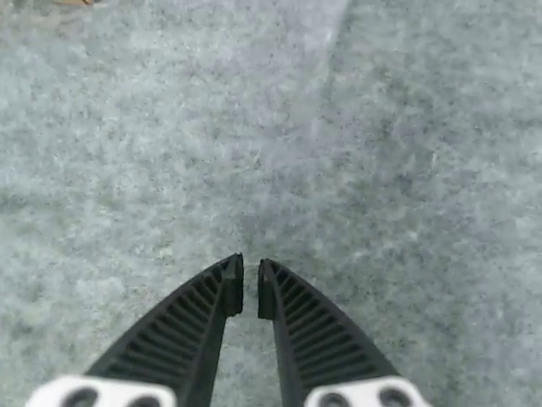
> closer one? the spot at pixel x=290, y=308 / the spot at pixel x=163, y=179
spot at pixel x=290, y=308
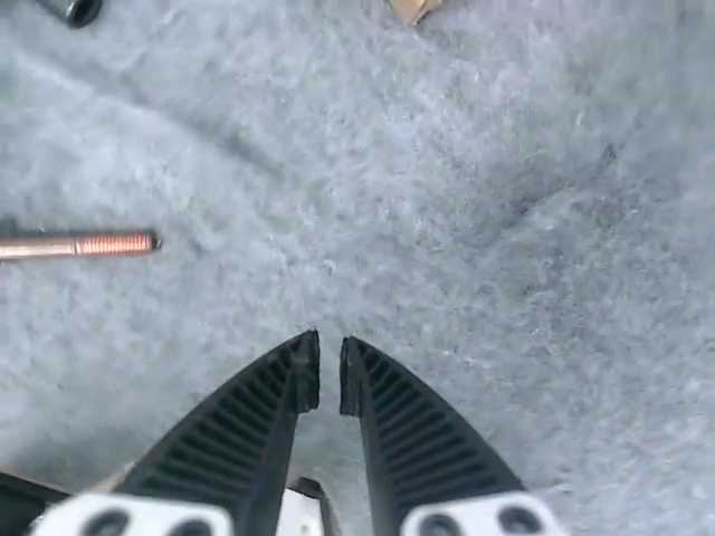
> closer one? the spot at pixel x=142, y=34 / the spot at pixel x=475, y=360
spot at pixel x=142, y=34
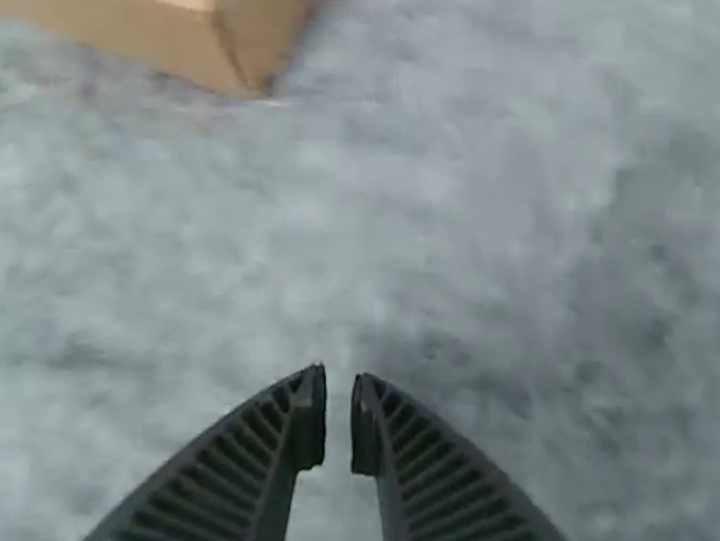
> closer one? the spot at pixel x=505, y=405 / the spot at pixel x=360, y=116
spot at pixel x=505, y=405
